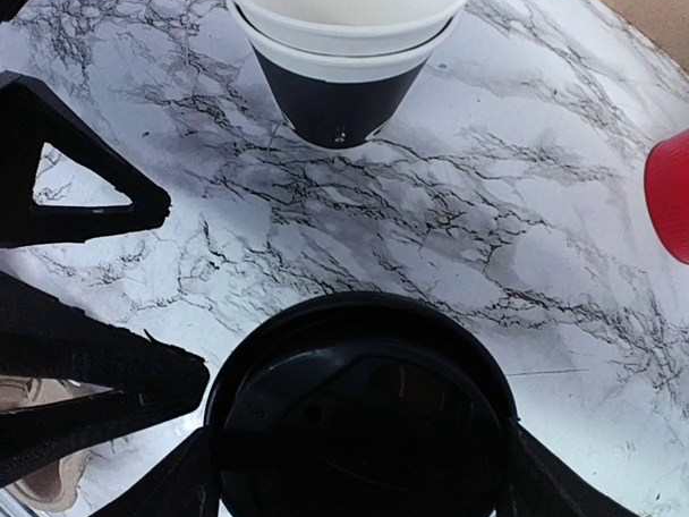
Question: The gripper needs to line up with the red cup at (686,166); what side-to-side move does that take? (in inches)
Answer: right 9.0 in

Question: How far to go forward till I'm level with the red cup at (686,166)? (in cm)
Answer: approx. 14.0 cm

